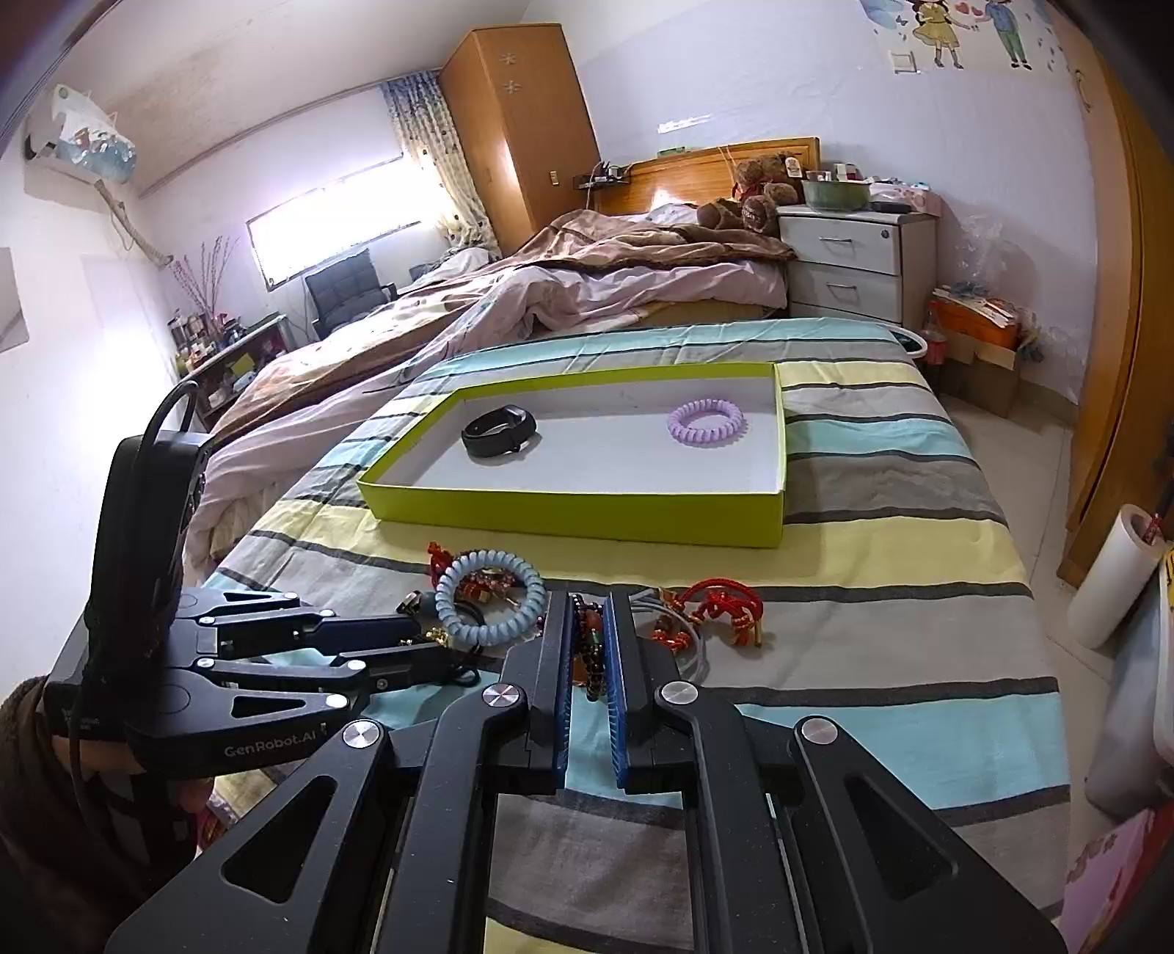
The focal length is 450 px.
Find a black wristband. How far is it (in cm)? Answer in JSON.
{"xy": [511, 428], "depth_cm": 33.2}
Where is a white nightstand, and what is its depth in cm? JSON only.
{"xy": [862, 263], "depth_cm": 93.9}
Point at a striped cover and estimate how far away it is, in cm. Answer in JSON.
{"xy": [899, 624], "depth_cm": 15.1}
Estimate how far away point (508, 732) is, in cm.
7.1
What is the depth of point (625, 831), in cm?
12.0
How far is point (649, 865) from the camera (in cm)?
10.8
